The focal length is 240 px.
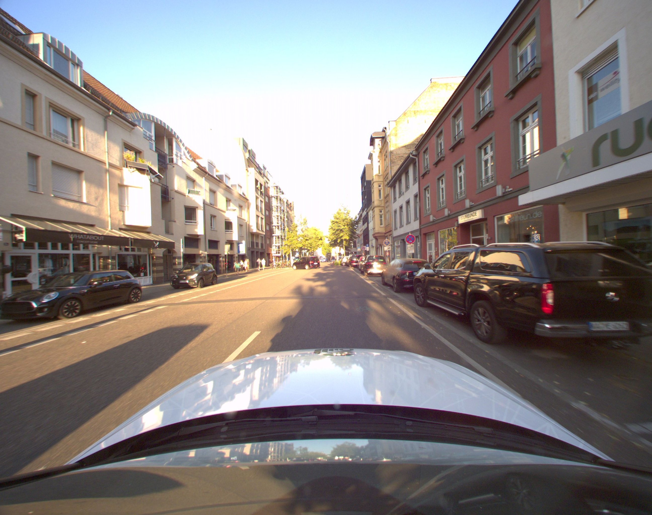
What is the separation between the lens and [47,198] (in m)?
11.2

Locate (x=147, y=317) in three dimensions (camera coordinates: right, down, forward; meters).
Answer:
(-5.28, 1.75, 7.02)

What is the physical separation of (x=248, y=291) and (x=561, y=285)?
1139 cm

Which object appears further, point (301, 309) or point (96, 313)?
point (96, 313)

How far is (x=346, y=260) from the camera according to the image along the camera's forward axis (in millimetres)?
39322

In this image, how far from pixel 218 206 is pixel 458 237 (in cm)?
2498

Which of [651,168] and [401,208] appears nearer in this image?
[651,168]

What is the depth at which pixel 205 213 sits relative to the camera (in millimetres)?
24816

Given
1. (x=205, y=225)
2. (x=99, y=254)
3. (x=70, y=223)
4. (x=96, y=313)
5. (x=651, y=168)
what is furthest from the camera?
(x=205, y=225)

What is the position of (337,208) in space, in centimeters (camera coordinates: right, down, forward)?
(126, -841, 4362)

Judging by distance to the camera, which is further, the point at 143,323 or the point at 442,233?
the point at 442,233

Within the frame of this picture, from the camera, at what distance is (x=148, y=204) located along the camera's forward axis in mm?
16040

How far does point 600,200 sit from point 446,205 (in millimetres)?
9185

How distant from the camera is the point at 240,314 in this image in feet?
22.0

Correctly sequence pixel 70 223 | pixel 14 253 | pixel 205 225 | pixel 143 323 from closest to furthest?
pixel 143 323, pixel 14 253, pixel 70 223, pixel 205 225

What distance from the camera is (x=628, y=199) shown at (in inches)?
210

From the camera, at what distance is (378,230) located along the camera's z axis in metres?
33.3

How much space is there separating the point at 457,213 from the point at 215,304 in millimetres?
12631

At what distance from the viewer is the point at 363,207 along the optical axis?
5602cm

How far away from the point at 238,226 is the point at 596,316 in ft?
114

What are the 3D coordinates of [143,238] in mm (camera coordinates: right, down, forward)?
(-13132, -1248, 17098)

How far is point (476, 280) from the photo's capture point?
15.1ft

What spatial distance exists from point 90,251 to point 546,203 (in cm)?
2045
